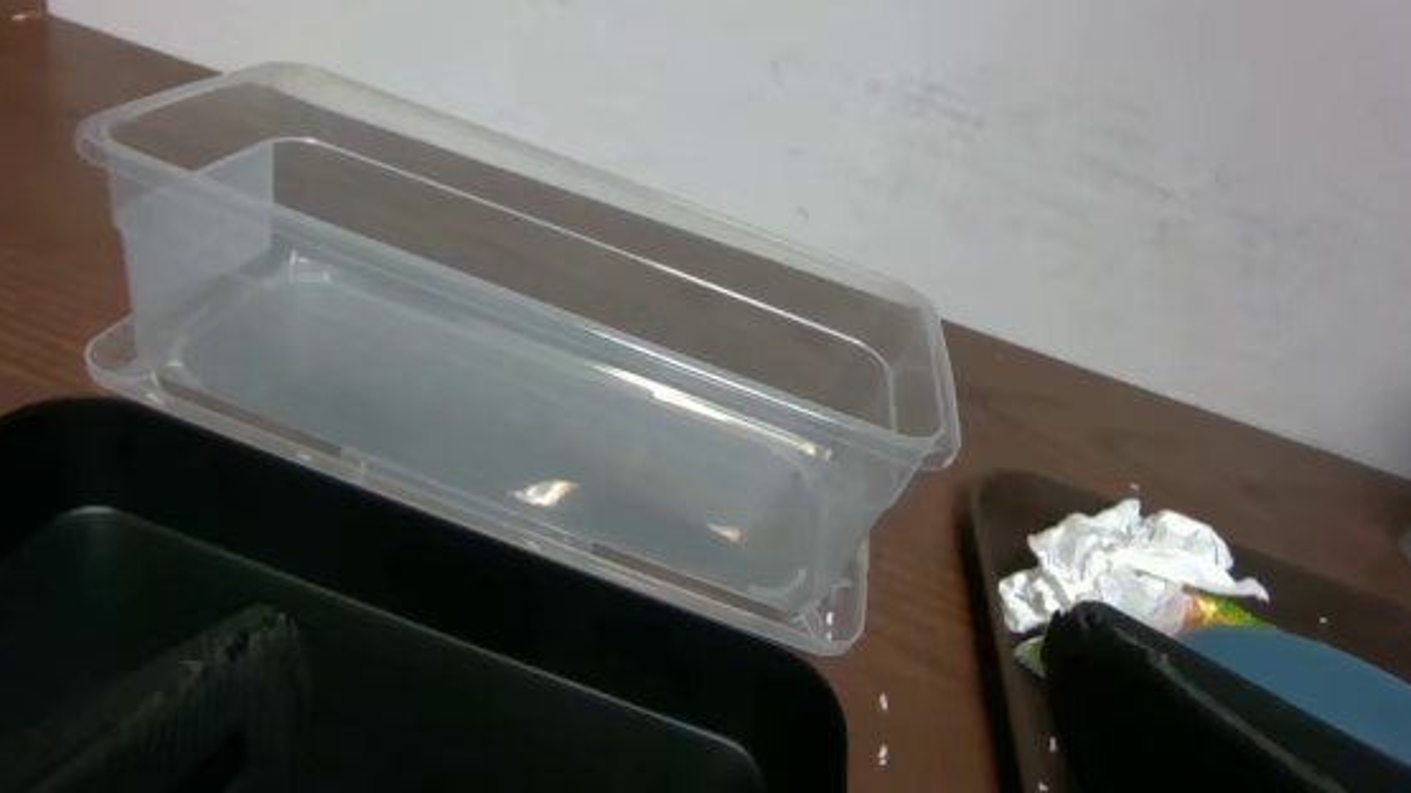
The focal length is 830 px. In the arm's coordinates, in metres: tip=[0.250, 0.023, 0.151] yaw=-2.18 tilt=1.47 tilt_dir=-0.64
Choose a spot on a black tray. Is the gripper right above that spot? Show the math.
Black tray: pixel (97, 524)
Spot straight below the gripper: below the image
Gap right in the image ≈ -0.147 m
Gap up in the image ≈ 0.138 m
Image right, in the arm's axes = (cos(yaw), sin(yaw)) = (cos(-2.18), sin(-2.18)) = (-0.572, -0.820)
Image up, in the arm's axes = (-sin(yaw), cos(yaw)) = (0.820, -0.572)
Move = gap right × image right + gap up × image up = -0.147 × (-0.572, -0.820) + 0.138 × (0.820, -0.572) = (0.197, 0.042) m
Goal = tip + move = (0.250, 0.023) + (0.197, 0.042) = (0.447, 0.065) m
Distance to move = √(0.197² + 0.042²) = 0.201 m
Lined up (within 0.02 m)? 0.201 ≥ 0.02, so no
